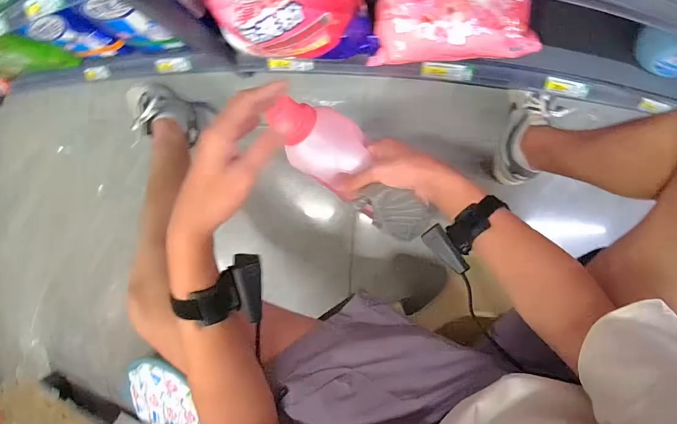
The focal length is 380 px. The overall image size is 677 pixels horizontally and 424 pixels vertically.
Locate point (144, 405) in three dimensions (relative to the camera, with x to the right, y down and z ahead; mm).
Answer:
(-516, 489, 778)

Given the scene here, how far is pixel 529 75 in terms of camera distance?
0.609 m

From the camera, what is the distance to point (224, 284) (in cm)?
36.0

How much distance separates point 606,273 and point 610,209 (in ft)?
1.442

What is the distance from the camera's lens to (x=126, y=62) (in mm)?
731

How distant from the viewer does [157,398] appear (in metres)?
0.779

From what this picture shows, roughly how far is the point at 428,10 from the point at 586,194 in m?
0.513

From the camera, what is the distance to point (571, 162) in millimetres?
469

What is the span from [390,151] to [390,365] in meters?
0.272

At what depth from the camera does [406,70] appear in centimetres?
65.2

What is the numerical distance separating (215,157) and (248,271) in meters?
0.122

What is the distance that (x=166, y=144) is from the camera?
0.655 meters

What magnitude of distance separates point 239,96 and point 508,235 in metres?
0.319

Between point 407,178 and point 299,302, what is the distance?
0.457m

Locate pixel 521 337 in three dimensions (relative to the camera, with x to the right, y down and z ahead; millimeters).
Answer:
(247, 181, 460)

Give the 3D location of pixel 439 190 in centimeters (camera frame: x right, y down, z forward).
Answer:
(12.1, -2.6, 43.9)

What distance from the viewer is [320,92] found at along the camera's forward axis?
807 millimetres

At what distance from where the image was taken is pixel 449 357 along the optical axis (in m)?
0.431
